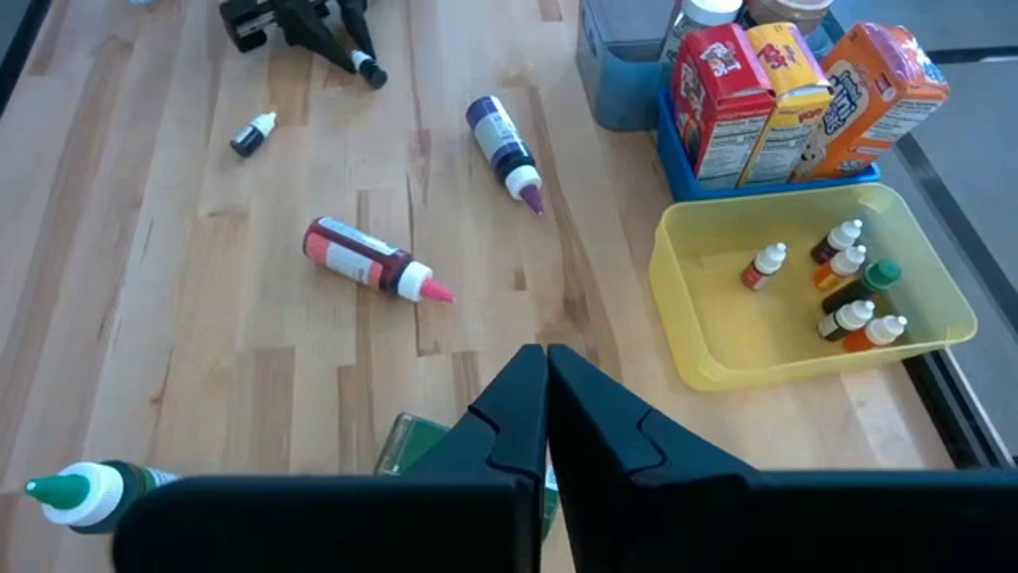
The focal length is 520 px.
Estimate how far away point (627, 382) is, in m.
0.369
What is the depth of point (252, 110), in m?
0.475
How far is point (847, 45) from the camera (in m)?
0.365
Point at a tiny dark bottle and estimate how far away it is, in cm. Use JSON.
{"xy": [248, 137], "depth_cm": 44.3}
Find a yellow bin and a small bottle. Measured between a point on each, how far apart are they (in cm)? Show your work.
Yellow bin: pixel (743, 339), depth ≈ 38.7 cm
Small bottle: pixel (344, 249), depth ≈ 37.3 cm
Offset in the image plane ≈ 30.3 cm
Depth offset = 38.7 - 37.3 = 1.4 cm
Total distance = sqrt(offset in the image plane^2 + depth offset^2) = sqrt(30.3^2 + 1.4^2) = 30.3 cm
